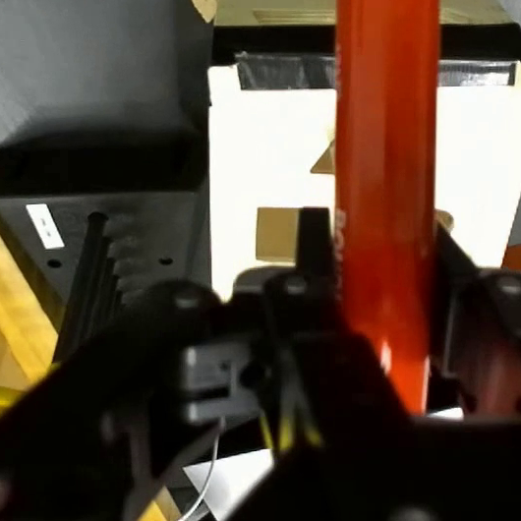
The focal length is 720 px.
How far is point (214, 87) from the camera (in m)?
0.31
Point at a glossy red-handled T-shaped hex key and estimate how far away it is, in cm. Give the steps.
Position in the image: (386, 114)
Edges: (335, 176), (433, 178)
Apparent size = √((433 - 335)² + (178 - 176)²) = 98 px
Actual size ≈ 1.9 cm
Depth = focal length × actual size / apparent size = 720 × 1.9 / 98 = 14.0 cm
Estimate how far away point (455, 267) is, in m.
0.14
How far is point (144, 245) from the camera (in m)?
0.49
